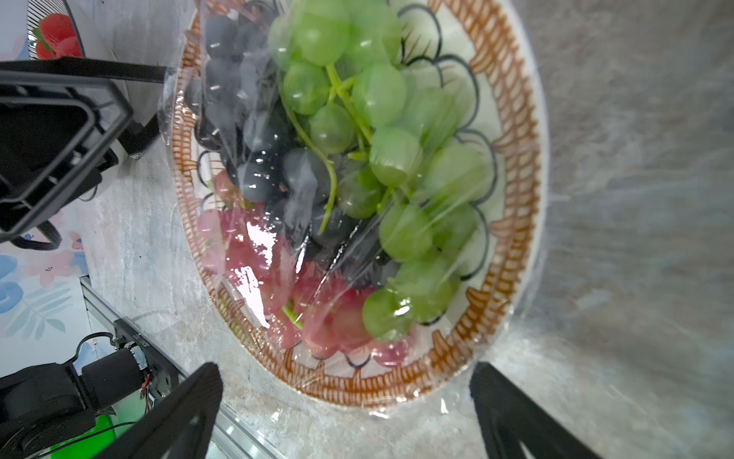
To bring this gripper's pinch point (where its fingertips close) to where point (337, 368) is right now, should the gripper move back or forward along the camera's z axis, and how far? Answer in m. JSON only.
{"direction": "forward", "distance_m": 0.041}

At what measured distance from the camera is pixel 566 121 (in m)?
0.095

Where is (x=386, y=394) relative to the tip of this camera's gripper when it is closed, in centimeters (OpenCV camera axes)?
(1.5, 1.8, 1.9)

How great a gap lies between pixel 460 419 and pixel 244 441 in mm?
253

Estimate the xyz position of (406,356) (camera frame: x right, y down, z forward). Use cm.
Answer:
(2.4, 5.1, 11.1)

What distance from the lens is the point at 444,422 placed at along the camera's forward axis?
0.475ft

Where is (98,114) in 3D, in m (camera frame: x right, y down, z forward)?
(-0.114, -0.048, 0.116)

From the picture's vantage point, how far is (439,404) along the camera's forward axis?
144mm

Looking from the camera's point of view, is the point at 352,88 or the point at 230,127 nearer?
the point at 352,88

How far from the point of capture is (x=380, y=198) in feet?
0.325

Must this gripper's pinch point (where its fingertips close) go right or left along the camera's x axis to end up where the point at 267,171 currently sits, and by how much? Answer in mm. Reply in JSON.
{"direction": "left", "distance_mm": 37}

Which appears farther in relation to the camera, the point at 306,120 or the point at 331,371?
the point at 331,371

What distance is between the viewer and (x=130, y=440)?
0.062 meters

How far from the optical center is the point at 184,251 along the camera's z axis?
0.892 ft

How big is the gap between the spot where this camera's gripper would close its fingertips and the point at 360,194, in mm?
63

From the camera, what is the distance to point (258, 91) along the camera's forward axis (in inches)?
4.23

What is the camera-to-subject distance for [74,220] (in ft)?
1.616

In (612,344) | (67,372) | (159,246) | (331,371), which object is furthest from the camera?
(67,372)

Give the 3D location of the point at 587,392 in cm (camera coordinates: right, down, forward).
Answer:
(9.8, 6.3, 10.6)

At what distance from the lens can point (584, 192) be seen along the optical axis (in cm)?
9.6

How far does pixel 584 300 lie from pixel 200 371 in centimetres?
14.5

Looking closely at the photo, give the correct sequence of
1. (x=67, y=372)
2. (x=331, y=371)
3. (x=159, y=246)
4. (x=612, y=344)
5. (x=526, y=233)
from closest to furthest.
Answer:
(x=526, y=233)
(x=612, y=344)
(x=331, y=371)
(x=159, y=246)
(x=67, y=372)

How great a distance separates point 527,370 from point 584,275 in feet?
0.156

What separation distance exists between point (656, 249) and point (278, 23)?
0.159m

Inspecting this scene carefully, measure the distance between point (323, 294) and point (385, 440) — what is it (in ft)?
0.397

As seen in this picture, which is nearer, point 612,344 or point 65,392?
point 612,344
